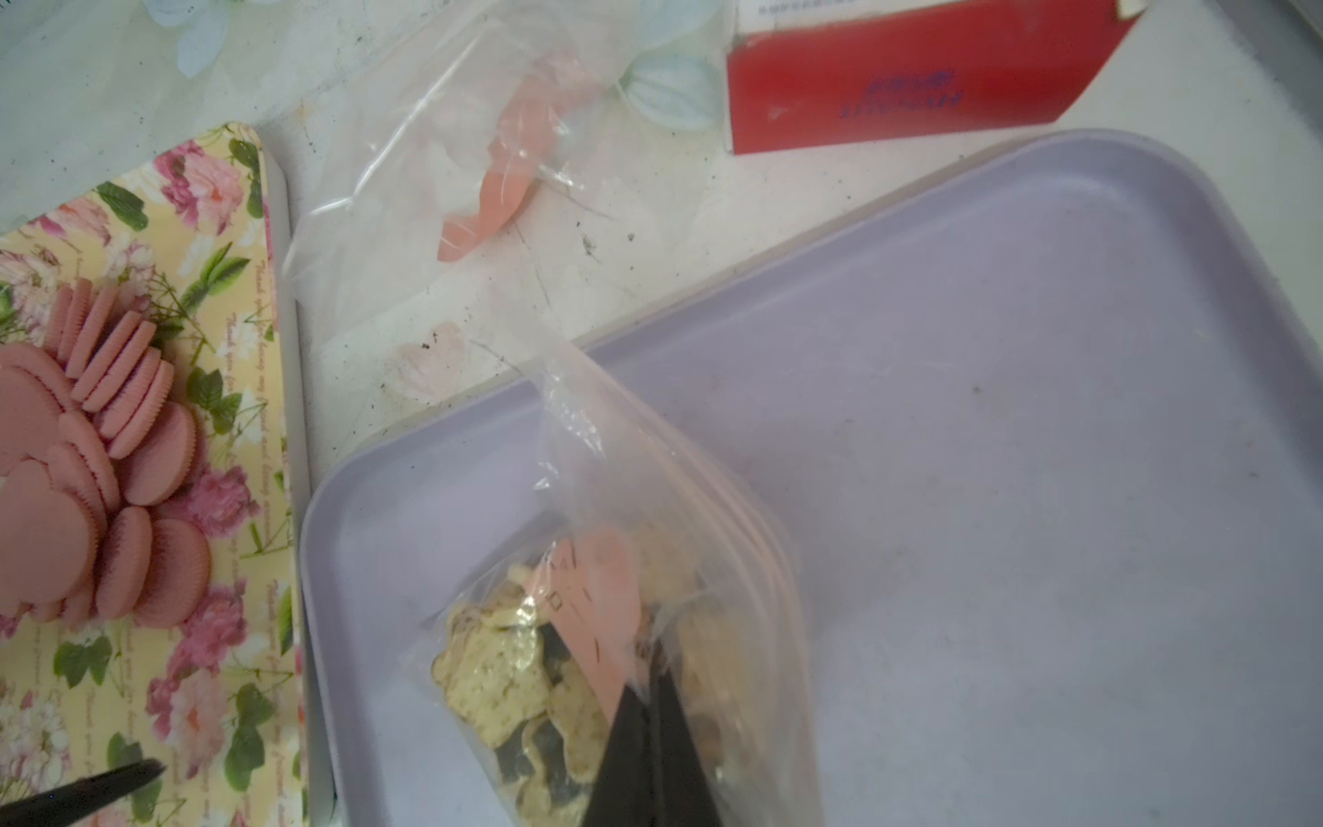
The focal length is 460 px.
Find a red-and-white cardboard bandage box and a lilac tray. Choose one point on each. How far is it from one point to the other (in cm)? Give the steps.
Red-and-white cardboard bandage box: at (838, 73), depth ≈ 13.8 cm
Lilac tray: at (1008, 391), depth ≈ 13.9 cm
Offset across the image ≈ 10.3 cm
Depth offset = 13.9 - 13.8 = 0.1 cm
Total distance = sqrt(offset across the image^2 + depth offset^2) = sqrt(10.3^2 + 0.1^2) = 10.3 cm
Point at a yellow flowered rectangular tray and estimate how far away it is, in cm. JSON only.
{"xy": [112, 693], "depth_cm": 20.4}
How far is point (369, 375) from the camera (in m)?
0.198
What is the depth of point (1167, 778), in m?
0.119
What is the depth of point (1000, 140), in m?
0.149
